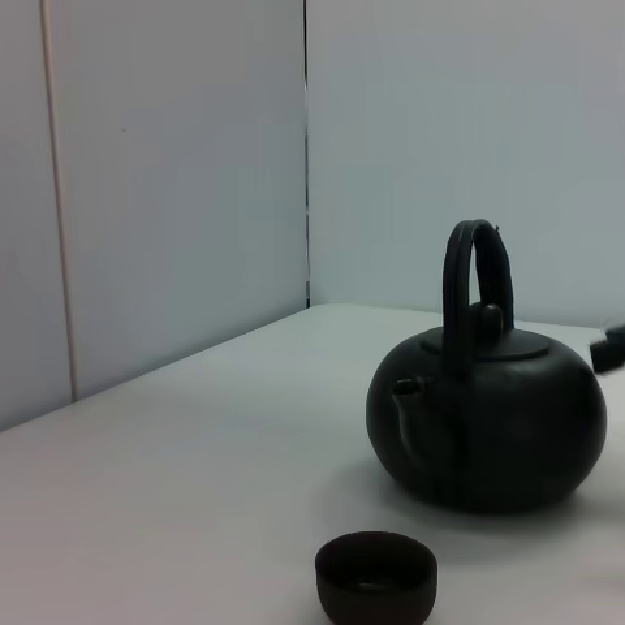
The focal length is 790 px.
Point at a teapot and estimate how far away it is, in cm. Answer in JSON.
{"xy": [486, 416], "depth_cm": 39.8}
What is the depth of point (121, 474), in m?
0.493
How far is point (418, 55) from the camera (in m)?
0.870
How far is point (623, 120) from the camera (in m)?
0.801
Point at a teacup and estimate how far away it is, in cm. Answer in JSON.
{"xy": [375, 576], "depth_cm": 36.1}
